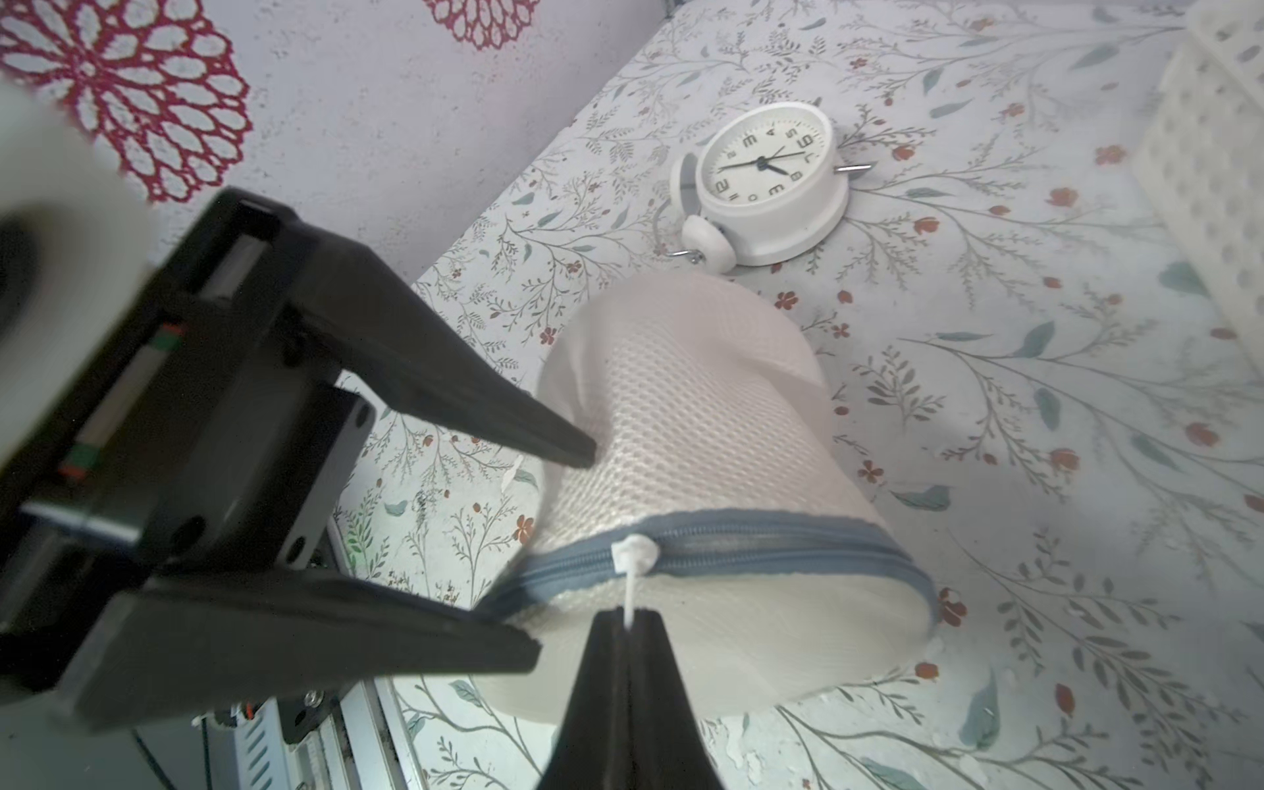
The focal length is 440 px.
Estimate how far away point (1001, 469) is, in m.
0.23
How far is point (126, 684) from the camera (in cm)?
7.4
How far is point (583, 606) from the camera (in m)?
0.11
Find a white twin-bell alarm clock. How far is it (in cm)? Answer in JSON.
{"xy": [761, 193], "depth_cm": 32.9}
